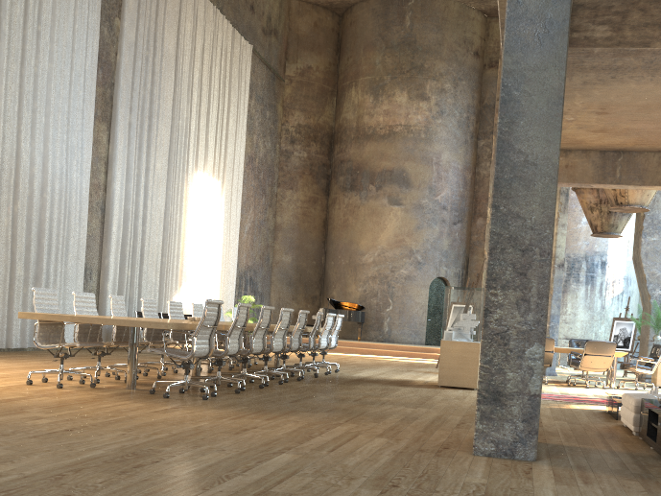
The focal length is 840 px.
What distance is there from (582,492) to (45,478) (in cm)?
294

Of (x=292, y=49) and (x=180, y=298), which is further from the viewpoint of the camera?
(x=292, y=49)

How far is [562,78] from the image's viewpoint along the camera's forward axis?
6.01 metres

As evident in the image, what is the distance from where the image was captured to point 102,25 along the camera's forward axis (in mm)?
17115

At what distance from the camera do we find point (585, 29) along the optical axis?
21.9 feet

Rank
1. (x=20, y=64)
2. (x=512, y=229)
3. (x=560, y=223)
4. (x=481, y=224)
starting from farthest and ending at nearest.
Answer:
(x=481, y=224), (x=560, y=223), (x=20, y=64), (x=512, y=229)

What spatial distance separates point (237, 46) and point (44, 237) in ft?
36.2

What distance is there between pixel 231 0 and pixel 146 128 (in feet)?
22.7

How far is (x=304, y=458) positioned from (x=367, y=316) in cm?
2236

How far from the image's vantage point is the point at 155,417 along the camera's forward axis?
678 cm

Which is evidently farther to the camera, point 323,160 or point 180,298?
point 323,160

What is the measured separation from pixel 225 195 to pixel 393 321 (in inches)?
286

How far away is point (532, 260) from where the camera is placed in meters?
5.92

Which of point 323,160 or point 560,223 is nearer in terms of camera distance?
point 560,223

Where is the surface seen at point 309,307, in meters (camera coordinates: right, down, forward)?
(-0.73, 2.07, 29.26)

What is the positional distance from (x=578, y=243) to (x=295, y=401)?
1925 cm

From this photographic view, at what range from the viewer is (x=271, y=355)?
1963 cm

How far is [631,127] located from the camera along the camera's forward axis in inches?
466

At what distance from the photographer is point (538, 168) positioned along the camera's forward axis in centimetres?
598

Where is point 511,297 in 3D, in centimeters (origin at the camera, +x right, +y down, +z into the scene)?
(128, 35, 592)

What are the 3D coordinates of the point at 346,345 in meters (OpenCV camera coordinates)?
(0.49, 2.96, 25.37)

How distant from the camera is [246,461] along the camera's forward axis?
4976 mm

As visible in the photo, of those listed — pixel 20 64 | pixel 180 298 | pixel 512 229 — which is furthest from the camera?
pixel 180 298
